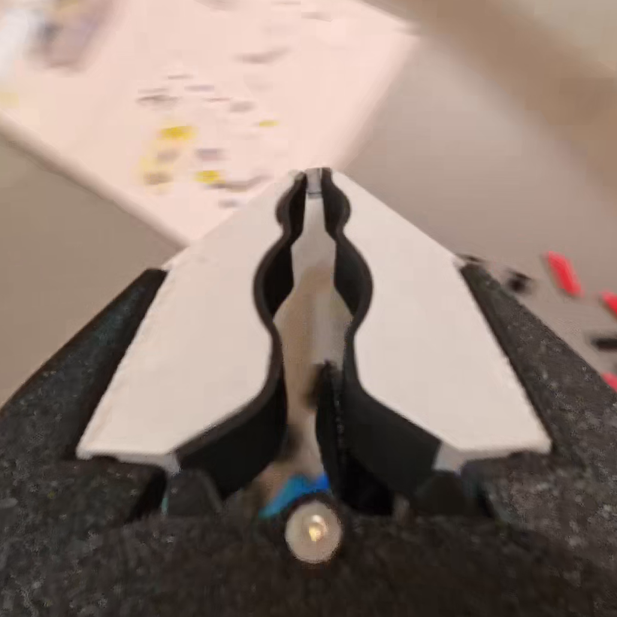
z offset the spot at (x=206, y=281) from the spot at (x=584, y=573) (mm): 39
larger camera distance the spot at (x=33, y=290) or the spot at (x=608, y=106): spot at (x=33, y=290)
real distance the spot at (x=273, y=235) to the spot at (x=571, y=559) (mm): 73
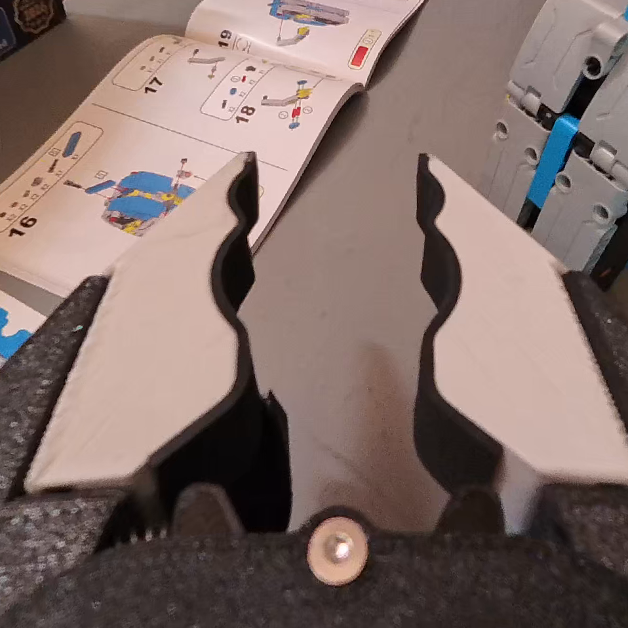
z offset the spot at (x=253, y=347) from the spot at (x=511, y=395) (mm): 136
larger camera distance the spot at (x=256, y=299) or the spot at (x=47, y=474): spot at (x=256, y=299)
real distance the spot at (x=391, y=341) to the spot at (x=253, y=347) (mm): 53
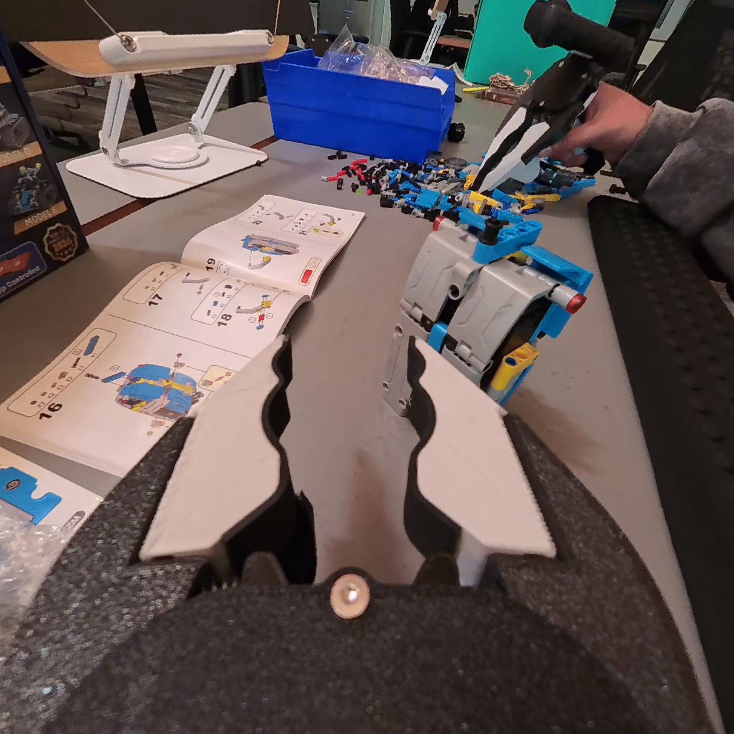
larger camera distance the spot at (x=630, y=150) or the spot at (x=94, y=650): spot at (x=630, y=150)
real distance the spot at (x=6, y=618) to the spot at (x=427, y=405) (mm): 149
